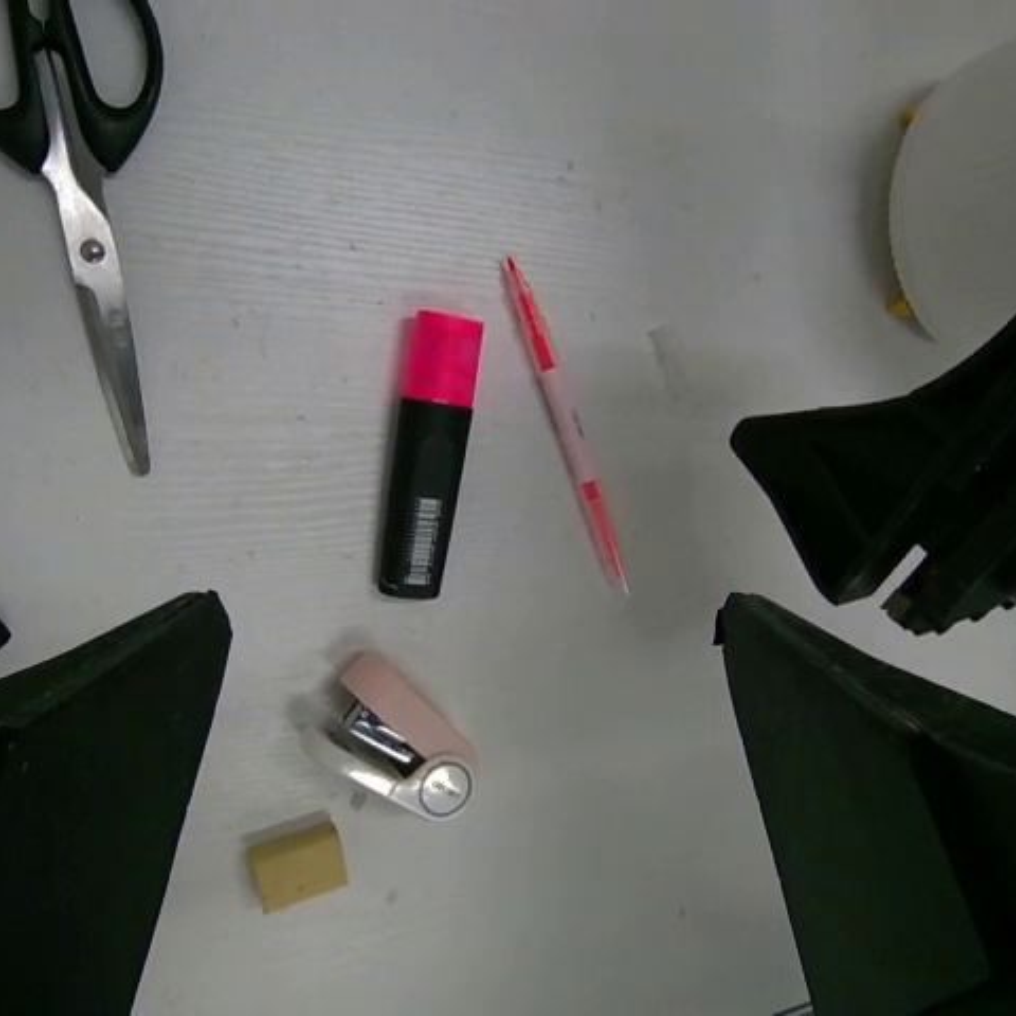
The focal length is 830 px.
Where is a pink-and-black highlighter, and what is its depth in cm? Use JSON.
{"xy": [441, 371], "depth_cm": 29.6}
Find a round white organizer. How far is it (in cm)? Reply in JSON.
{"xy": [1000, 231], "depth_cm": 32.5}
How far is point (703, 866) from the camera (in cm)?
39.6
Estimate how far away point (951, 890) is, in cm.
7.5
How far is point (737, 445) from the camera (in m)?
0.30
